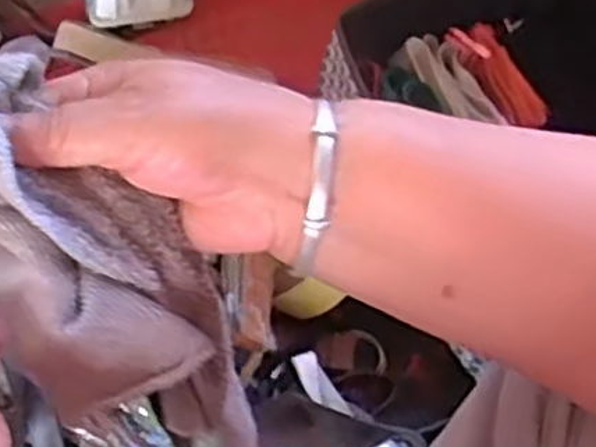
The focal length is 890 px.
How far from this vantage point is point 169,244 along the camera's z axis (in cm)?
32.7

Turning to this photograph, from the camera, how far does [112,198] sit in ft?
1.030

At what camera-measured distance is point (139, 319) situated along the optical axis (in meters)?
0.311

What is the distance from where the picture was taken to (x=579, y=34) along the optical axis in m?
0.975

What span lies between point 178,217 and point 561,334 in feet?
0.451

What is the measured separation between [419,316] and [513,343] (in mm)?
32

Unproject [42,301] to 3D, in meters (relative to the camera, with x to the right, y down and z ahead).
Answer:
(-0.087, 0.027, 0.294)

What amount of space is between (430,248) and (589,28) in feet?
2.371

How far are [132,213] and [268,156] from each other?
5.3 cm

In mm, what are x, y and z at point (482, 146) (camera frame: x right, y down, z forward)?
(62, -27, 328)

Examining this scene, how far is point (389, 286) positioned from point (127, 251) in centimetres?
9.5

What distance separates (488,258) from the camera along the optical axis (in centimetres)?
31.7

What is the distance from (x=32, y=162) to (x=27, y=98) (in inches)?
1.06

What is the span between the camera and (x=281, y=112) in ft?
1.027

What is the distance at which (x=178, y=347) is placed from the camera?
0.323 m

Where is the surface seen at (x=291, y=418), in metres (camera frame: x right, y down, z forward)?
(-0.007, 0.142, 0.659)

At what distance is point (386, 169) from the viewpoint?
312 millimetres

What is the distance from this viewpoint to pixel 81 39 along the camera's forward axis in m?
1.002
